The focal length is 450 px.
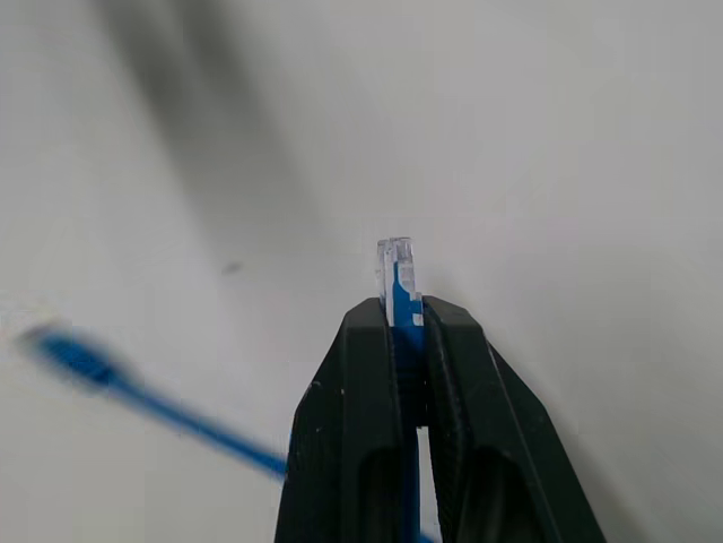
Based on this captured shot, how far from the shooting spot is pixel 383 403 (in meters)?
0.062

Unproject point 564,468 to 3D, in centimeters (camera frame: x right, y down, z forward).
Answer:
(2.7, 2.7, 6.0)

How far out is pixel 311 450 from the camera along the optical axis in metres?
0.062

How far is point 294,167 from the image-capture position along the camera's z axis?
19.5cm

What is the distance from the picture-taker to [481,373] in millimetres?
68

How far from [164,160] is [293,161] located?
0.226 ft

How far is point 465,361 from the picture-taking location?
0.230 feet

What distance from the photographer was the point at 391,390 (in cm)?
6.4

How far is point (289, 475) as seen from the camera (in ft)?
0.197

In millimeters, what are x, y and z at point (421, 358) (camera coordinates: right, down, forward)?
(11, 16, 81)

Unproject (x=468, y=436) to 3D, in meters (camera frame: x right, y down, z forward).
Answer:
(0.015, 0.023, 0.061)

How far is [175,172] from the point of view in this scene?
0.696 ft

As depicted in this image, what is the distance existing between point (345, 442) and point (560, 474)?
0.095 feet

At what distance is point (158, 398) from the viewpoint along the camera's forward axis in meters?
0.172
